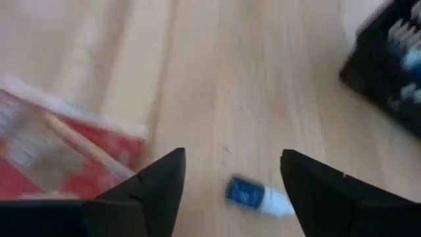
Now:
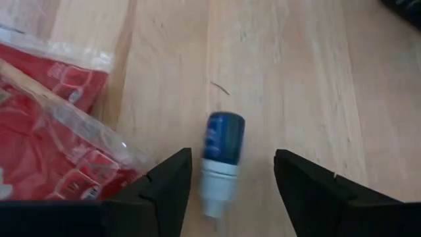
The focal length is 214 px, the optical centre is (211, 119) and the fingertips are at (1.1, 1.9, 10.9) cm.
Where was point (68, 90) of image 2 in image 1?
[117, 152]
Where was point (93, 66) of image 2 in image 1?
[134, 134]
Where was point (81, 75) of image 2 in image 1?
[125, 141]
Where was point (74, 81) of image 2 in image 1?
[121, 146]
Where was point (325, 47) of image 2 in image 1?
[301, 113]
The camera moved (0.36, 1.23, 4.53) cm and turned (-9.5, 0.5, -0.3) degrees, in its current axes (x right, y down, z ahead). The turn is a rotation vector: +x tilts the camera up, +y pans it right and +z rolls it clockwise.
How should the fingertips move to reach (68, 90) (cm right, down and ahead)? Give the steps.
Same point in image 1: (117, 152)
Lens distortion: small
Without the rotation = (117, 152) rotated by (9.5, -0.5, 0.3) degrees = (116, 116)
Disparity in x = 116 - 68 = 48 px
Pixels from centre = 116 - 211 = -95 px
Depth = (focal length * move right - pixels from centre * move ahead) / disparity = (214 * 0.36 - (-95) * 4.53) / 48 = (77.04 - (-430.35)) / 48 = 507.39 / 48 = 10.6 cm
Right of the camera = (x - centre x) * depth / focal length = (68 - 211) * 10.6 / 214 = -7.1 cm
Down from the camera = (y - centre y) * depth / focal length = (90 - 119) * 10.6 / 214 = -1.4 cm
Offset = (right, down, depth) - fingertips = (-7.1, -1.4, 10.6) - (1.1, 1.9, 10.9) = (-8.2, -3.3, -0.3) cm
Between the fingers? no
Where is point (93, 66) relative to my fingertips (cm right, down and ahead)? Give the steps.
Same point in image 1: (134, 134)
Lens distortion: small
Without the rotation = (134, 134) rotated by (9.5, -0.5, 0.3) degrees = (132, 98)
Disparity in x = 132 - 93 = 39 px
Pixels from centre = 132 - 211 = -79 px
Depth = (focal length * move right - pixels from centre * move ahead) / disparity = (214 * 0.36 - (-79) * 4.53) / 39 = (77.04 - (-357.87)) / 39 = 434.91 / 39 = 11.2 cm
Right of the camera = (x - centre x) * depth / focal length = (93 - 211) * 11.2 / 214 = -6.2 cm
Down from the camera = (y - centre y) * depth / focal length = (66 - 119) * 11.2 / 214 = -2.8 cm
Offset = (right, down, depth) - fingertips = (-6.2, -2.8, 11.2) - (1.1, 1.9, 10.9) = (-7.3, -4.7, 0.3) cm
Between the fingers? no
